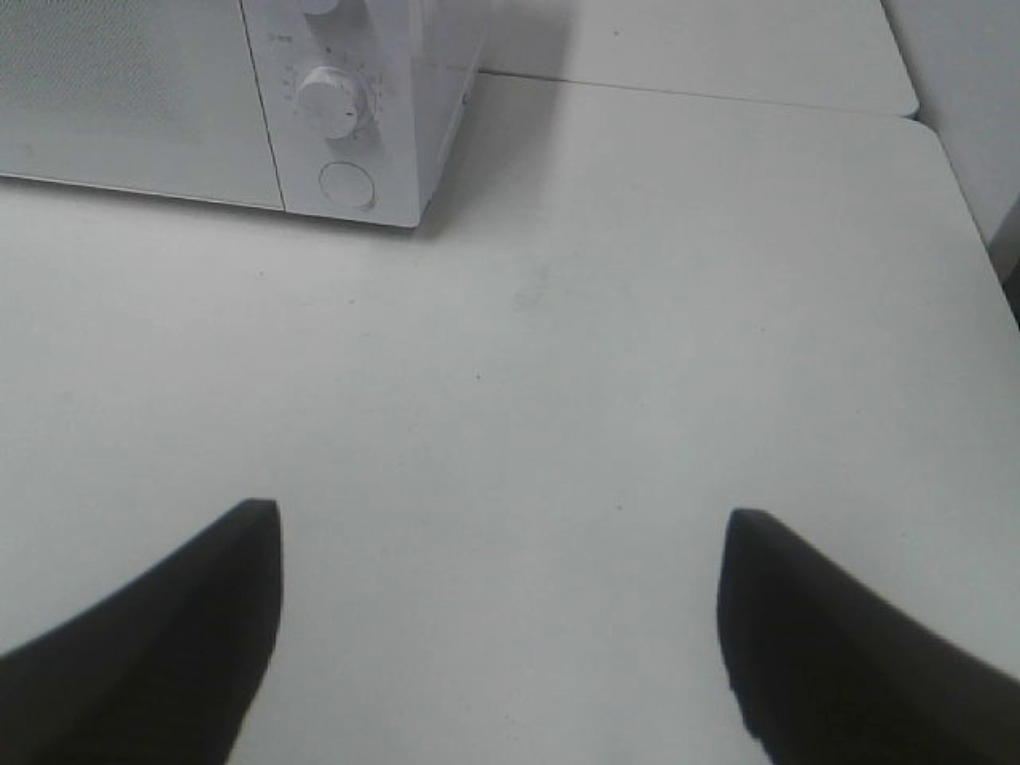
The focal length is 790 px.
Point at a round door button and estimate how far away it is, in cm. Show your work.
Position in the image: (345, 182)
Edges: (321, 186), (373, 186)
Size in the image = 373 - 321 = 52 px
Physical size: about 3.5 cm
Depth = focal length * physical size / size in the image = 790 * 3.5 / 52 = 53.2 cm
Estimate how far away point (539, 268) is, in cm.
52.6
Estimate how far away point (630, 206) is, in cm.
57.4
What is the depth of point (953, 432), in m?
0.445
